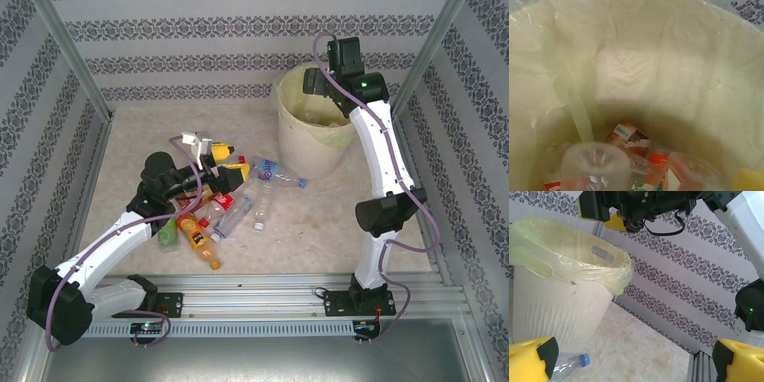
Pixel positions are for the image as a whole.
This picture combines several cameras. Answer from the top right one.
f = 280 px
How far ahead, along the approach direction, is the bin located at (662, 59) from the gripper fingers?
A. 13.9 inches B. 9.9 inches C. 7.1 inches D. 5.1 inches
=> C. 7.1 inches
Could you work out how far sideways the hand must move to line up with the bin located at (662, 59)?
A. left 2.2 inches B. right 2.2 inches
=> B. right 2.2 inches
